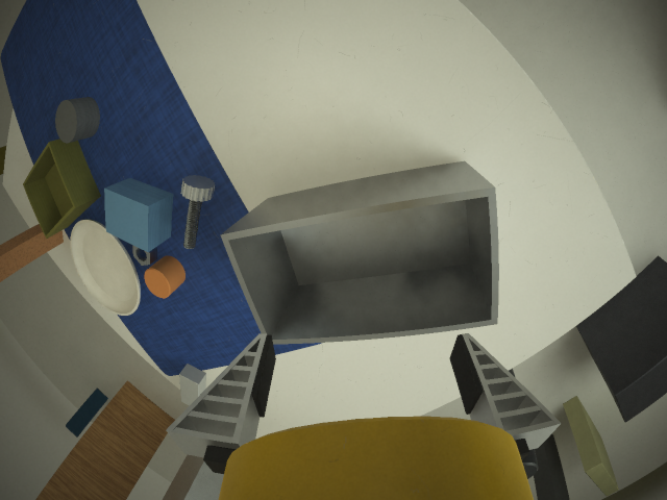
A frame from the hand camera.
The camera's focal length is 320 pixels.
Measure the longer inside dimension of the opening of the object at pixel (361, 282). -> roughly 5.9 inches
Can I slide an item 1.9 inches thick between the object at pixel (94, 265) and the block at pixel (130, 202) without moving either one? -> no
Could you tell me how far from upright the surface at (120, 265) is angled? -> roughly 90°
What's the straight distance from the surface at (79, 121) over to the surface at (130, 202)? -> roughly 4.4 inches
